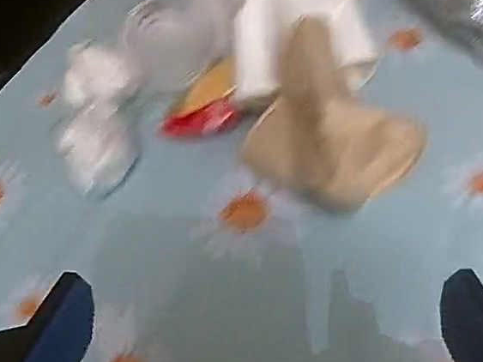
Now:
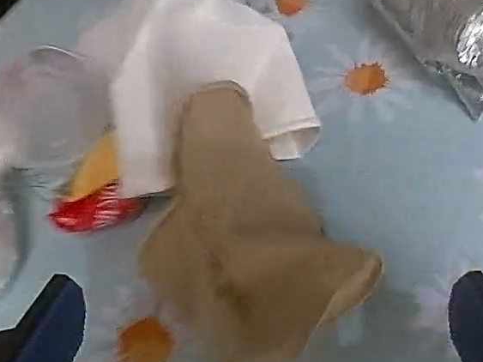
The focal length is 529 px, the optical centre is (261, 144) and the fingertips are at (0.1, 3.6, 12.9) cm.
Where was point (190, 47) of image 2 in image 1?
out of view
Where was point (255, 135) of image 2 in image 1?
[335, 63]
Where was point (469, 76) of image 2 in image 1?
[479, 31]
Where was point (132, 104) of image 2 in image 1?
[251, 32]
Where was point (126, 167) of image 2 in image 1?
[243, 79]
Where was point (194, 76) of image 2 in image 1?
[297, 16]
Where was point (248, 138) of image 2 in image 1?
[330, 65]
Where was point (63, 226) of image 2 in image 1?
[172, 134]
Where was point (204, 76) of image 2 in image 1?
[304, 17]
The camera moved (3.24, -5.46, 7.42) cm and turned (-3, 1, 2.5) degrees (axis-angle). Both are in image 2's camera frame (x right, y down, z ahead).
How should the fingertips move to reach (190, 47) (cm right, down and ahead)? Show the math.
Match in image 1: out of view, so can't triangulate
Depth by eye ~ 18.6 cm
Right of the camera = (x - centre x) * depth / focal length = (190 - 261) * 18.6 / 529 = -2.5 cm
Down from the camera = (y - centre y) * depth / focal length = (47 - 144) * 18.6 / 529 = -3.4 cm
From the fingertips = (right, down, depth) - fingertips = (-2.5, -3.4, 18.6) - (0.1, 3.6, 12.9) = (-2.6, -7.0, 5.7) cm
If I closed now, would that point be between the fingertips? no
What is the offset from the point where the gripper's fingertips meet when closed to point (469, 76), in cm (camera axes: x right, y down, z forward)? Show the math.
Match in image 1: (479, 31)
Lens distortion: too large to triangulate
Depth by eye ~ 19.4 cm
Right of the camera ~ 8.1 cm
Down from the camera ~ -2.7 cm
From the fingertips = (right, down, depth) - fingertips = (8.1, -2.7, 19.4) - (0.1, 3.6, 12.9) = (8.0, -6.3, 6.5) cm
If I closed now, would that point be between the fingertips? no
